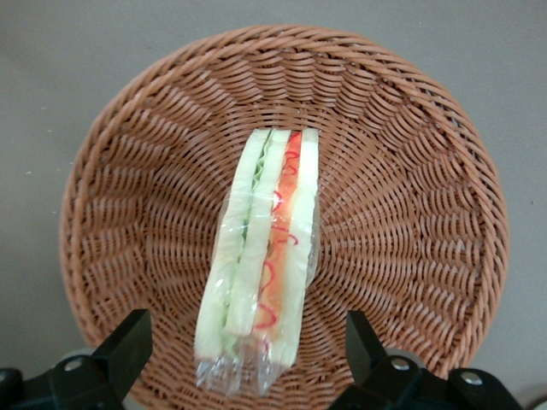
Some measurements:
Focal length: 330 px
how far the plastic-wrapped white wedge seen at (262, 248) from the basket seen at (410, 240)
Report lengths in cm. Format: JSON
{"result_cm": 13.8}
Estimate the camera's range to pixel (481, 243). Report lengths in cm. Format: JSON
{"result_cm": 21.3}
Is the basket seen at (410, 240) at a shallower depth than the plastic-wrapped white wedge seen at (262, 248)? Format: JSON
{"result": false}
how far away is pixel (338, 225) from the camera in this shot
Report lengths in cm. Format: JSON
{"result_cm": 25.4}
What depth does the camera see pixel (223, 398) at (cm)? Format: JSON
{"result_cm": 25.8}
